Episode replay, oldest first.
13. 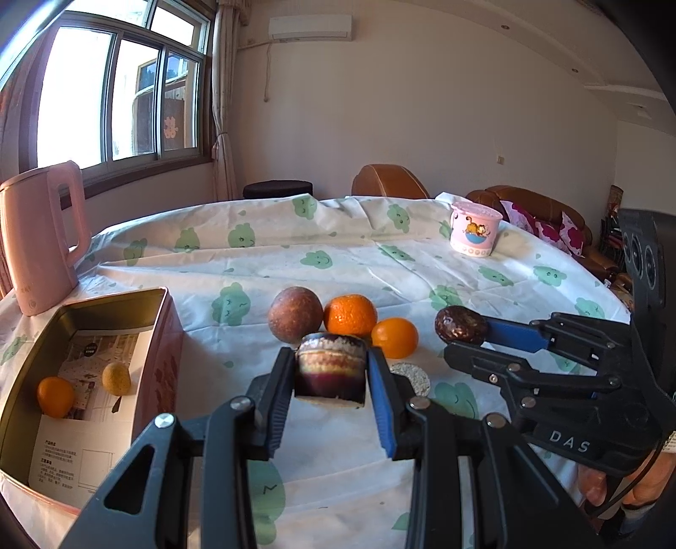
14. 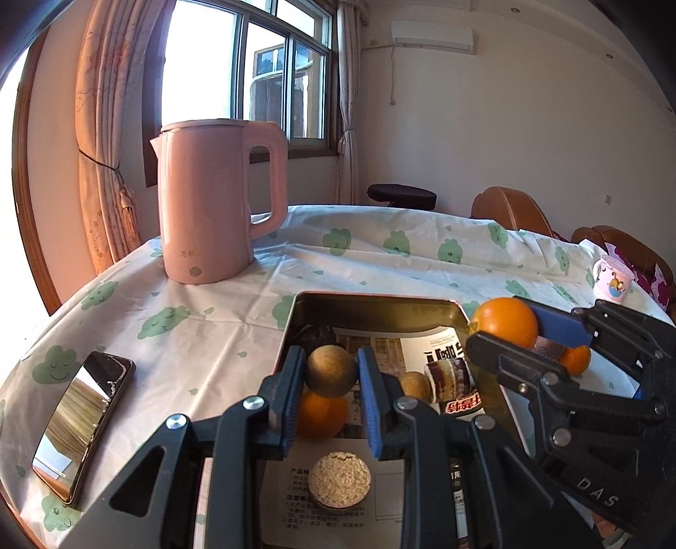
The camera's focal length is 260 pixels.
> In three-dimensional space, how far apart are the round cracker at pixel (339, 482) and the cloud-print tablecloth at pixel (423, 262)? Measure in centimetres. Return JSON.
{"answer_cm": 33.1}
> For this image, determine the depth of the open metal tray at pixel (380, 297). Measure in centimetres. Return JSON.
{"answer_cm": 22.4}
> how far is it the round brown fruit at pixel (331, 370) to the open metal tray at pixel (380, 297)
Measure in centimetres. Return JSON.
{"answer_cm": 12.9}
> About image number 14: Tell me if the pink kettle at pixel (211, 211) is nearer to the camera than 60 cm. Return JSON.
{"answer": true}
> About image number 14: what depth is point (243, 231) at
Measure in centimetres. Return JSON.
{"answer_cm": 33.7}
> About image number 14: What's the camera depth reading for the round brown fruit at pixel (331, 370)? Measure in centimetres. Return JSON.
{"answer_cm": 10.6}
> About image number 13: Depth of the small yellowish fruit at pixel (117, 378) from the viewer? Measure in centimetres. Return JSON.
{"answer_cm": 13.4}
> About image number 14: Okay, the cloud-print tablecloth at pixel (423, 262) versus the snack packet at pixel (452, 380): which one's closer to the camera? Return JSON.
{"answer": "snack packet"}
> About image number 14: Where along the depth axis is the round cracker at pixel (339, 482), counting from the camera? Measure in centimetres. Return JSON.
{"answer_cm": 10.2}
